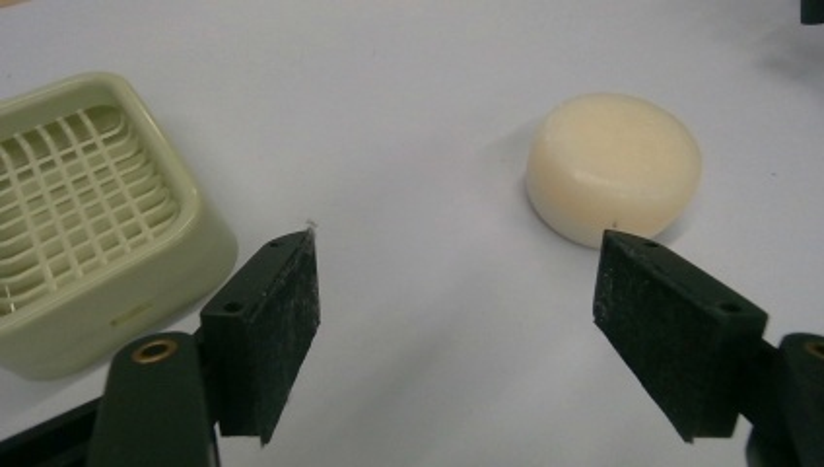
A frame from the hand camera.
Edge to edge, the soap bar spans 0.064 m.
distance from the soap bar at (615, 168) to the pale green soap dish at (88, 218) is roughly 0.210 m
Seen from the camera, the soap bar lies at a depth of 0.160 m.
